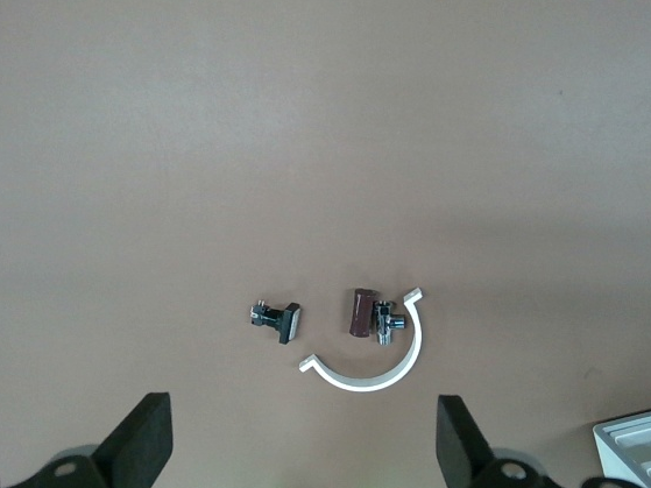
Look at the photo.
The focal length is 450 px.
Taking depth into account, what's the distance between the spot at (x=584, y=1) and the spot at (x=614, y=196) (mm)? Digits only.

243

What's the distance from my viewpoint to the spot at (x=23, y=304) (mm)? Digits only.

662

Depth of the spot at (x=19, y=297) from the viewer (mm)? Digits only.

660

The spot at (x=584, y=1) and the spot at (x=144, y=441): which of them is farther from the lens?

spot at (x=584, y=1)

